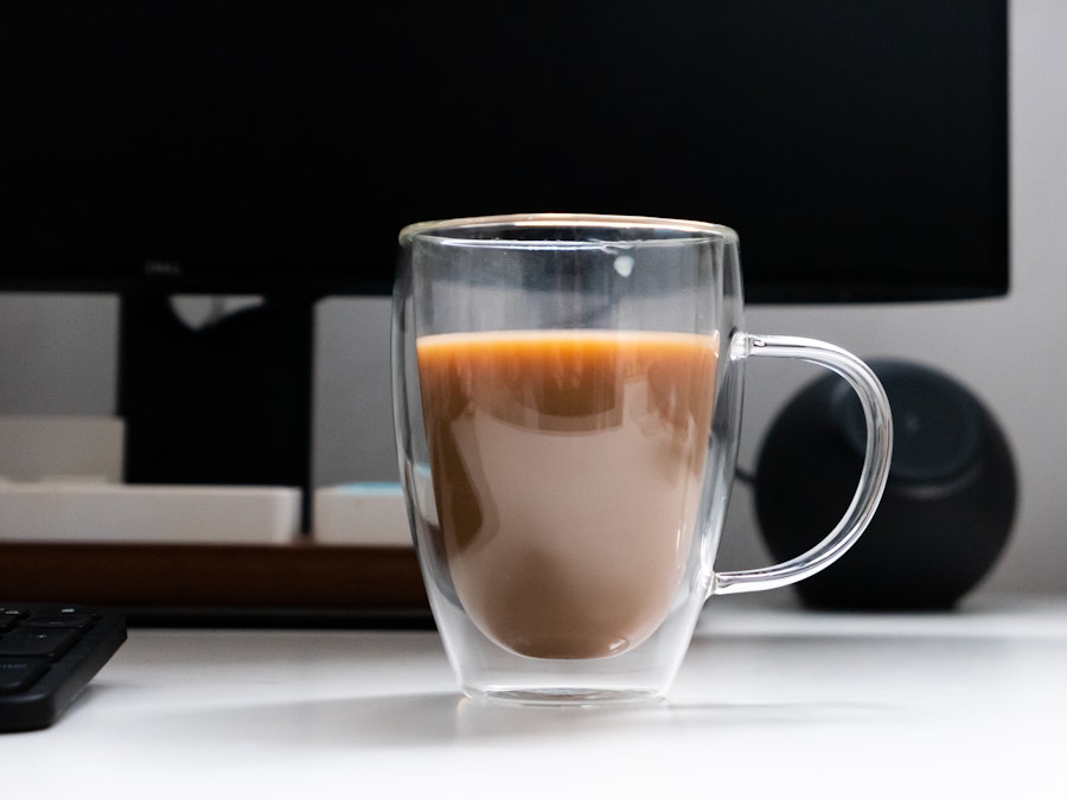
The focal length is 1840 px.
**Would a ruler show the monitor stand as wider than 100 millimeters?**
No.

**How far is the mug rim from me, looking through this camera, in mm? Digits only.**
464

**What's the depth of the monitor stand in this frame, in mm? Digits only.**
697

